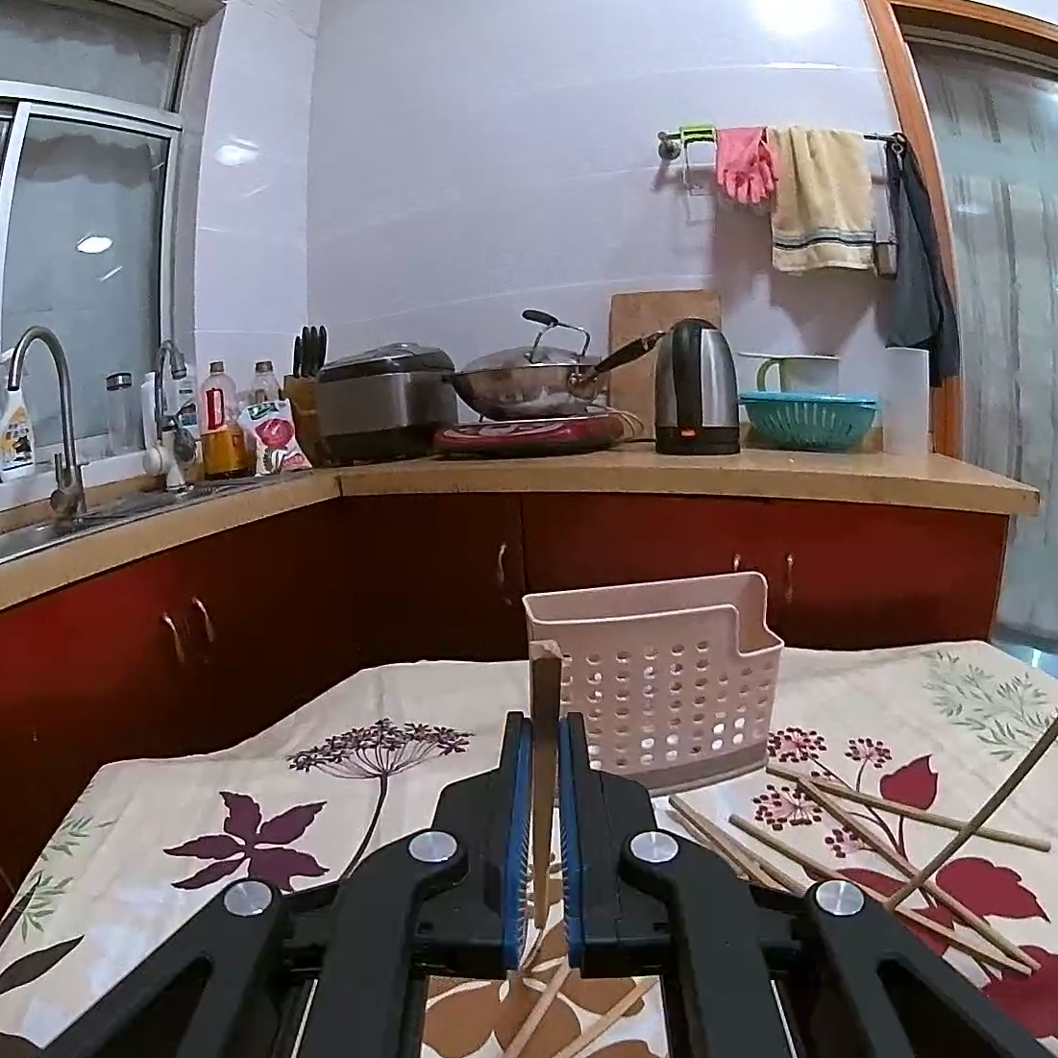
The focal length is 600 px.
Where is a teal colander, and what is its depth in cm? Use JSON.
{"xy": [793, 418], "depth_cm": 97.4}
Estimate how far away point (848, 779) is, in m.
0.406
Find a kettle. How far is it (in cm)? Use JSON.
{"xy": [697, 375], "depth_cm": 88.2}
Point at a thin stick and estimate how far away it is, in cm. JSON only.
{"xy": [601, 1025], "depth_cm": 23.2}
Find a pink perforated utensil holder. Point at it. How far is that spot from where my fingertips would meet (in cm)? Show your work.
Where the fingertips would meet: at (545, 741), depth ≈ 13.1 cm
Pink perforated utensil holder: at (670, 670), depth ≈ 38.7 cm
Ahead = object depth - fingertip depth = 38.7 - 13.1 = 25.6 cm
Right of the fingertips ≈ 8.3 cm
Down from the fingertips ≈ 2.1 cm
Distance = √(ahead² + right² + down²) = √(25.6² + 8.3² + 2.1²) = 27.0 cm
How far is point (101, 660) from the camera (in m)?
0.573
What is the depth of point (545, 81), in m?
1.137
